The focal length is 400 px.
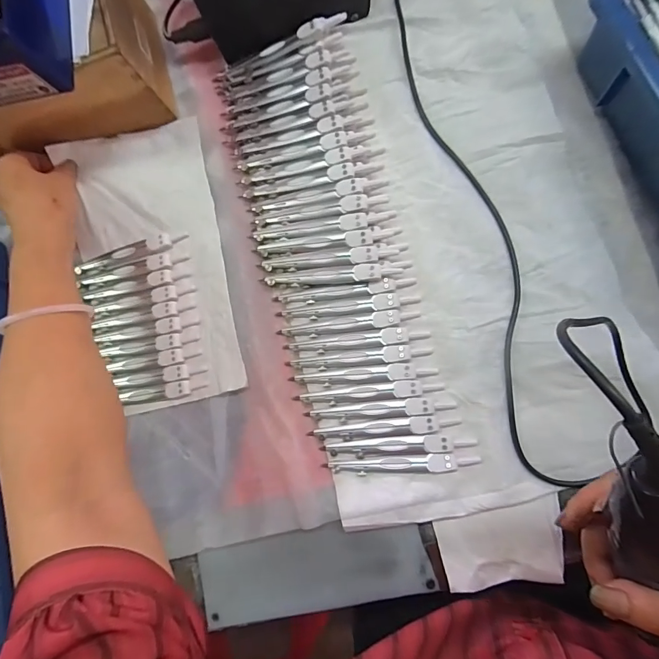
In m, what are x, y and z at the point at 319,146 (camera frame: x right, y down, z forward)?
(-0.010, -0.172, 0.379)

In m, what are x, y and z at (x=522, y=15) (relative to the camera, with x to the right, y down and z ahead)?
(0.178, -0.290, 0.371)

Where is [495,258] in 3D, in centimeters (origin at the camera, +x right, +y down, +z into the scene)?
(14.7, -6.2, 35.5)

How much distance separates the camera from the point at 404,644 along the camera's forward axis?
255 millimetres

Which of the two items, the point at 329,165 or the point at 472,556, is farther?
the point at 329,165

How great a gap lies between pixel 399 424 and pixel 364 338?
8.0 centimetres

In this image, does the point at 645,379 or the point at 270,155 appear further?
the point at 270,155

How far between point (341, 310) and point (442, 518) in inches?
7.72

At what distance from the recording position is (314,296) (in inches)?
14.77

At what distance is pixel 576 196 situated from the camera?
1.153 feet

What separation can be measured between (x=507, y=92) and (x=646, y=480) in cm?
33.4

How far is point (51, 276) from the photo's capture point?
314 mm

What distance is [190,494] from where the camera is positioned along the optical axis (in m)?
0.37

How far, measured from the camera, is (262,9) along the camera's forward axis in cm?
35.6

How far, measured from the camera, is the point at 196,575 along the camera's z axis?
0.37 m

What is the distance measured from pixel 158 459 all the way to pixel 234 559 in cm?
11.6

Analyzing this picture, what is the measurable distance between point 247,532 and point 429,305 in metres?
0.26

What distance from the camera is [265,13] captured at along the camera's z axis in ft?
1.18

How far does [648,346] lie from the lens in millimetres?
320

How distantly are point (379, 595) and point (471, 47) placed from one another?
49.3 cm

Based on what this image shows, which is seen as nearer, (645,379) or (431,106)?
(645,379)
